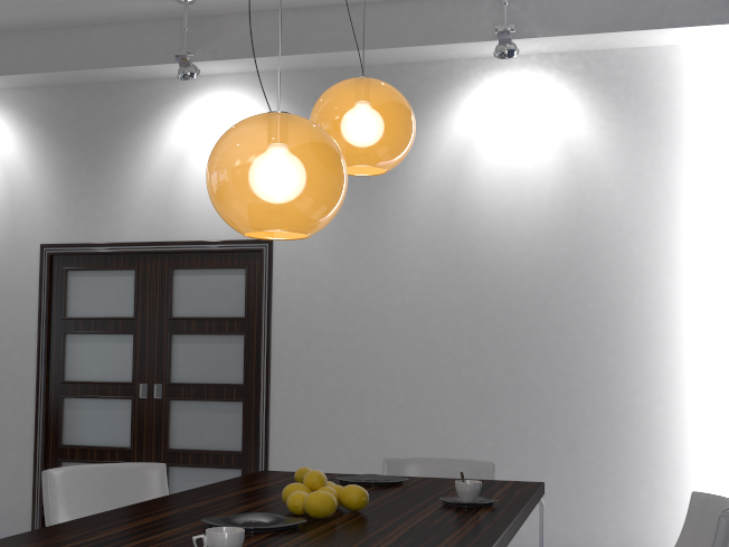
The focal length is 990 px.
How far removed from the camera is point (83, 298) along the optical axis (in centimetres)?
702

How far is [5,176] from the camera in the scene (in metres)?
7.24

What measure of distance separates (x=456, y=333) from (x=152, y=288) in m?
2.16

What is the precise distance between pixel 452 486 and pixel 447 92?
3.51 m

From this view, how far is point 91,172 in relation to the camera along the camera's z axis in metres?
7.06

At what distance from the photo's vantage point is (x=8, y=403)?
23.1ft

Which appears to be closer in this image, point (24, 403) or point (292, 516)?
point (292, 516)

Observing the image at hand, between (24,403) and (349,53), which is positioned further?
(24,403)

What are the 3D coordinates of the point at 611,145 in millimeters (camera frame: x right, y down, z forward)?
(1518, -783, 6142)

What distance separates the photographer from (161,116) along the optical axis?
696 cm

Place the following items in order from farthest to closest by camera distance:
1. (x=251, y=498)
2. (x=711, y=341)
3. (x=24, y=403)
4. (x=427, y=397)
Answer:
(x=24, y=403) > (x=427, y=397) > (x=711, y=341) > (x=251, y=498)

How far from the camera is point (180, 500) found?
3023mm

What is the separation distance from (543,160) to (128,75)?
9.55ft

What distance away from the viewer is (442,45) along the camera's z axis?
6.18m

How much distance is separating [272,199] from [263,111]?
14.8ft

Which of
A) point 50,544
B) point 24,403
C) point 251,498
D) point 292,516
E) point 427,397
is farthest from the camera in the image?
point 24,403

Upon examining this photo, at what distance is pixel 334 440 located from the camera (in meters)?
6.41

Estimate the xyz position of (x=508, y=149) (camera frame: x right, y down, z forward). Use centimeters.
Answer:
(91, -78, 631)

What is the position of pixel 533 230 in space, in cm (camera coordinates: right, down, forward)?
(106, -26, 621)

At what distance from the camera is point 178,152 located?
6898 mm

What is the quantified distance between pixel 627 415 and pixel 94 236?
12.5ft

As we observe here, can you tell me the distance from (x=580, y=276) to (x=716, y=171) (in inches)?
39.7

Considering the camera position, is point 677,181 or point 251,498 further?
point 677,181
